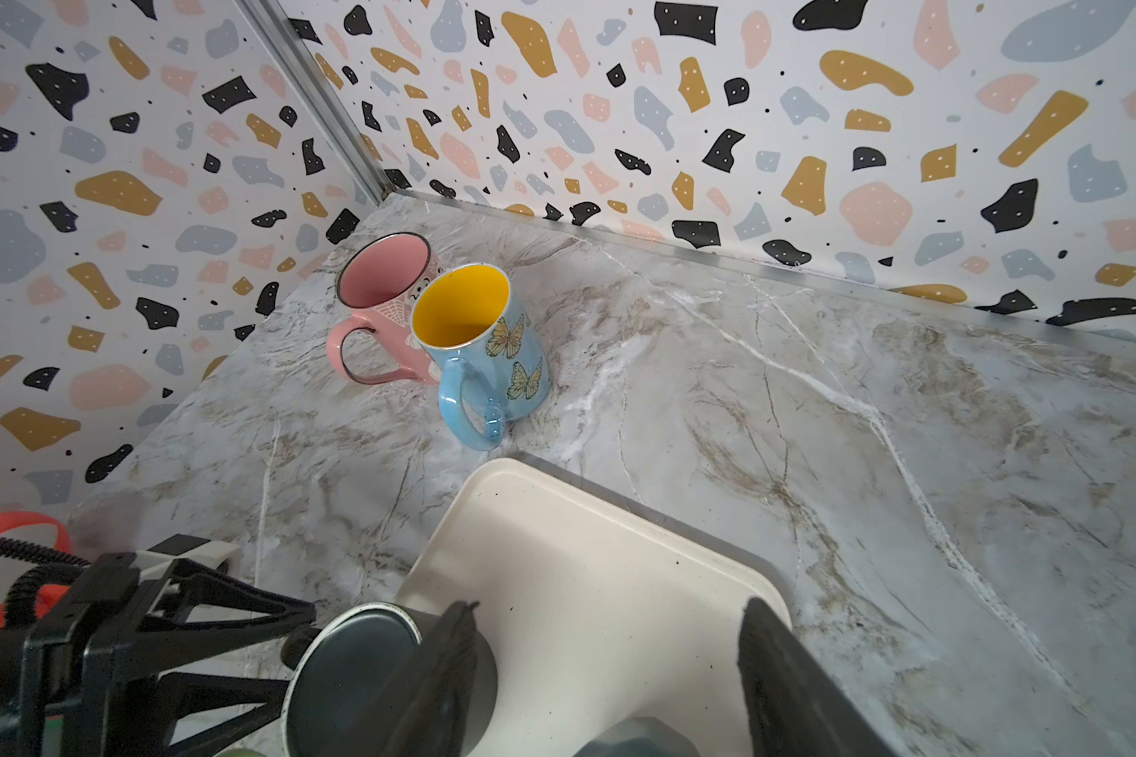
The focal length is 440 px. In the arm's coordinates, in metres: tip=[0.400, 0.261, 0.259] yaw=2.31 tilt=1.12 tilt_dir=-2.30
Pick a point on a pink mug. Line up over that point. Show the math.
Pink mug: at (389, 272)
Where the gripper would land: (675, 691)
Gap right in the picture ≈ -0.234 m
Gap up in the picture ≈ 0.308 m
Picture right, in the arm's axes = (cos(yaw), sin(yaw)) = (cos(2.31), sin(2.31)) = (-0.674, 0.739)
Picture up, in the arm's axes = (-sin(yaw), cos(yaw)) = (-0.739, -0.674)
Move = gap right · picture right + gap up · picture up = -0.234 · (-0.674, 0.739) + 0.308 · (-0.739, -0.674) = (-0.070, -0.381) m
Goal = tip + move = (0.400, 0.261) + (-0.070, -0.381) = (0.330, -0.120) m
Distance to move = √((-0.070)² + (-0.381)²) = 0.387 m
Lined up to begin with (within 0.02 m)? 0.387 ≥ 0.02, so no
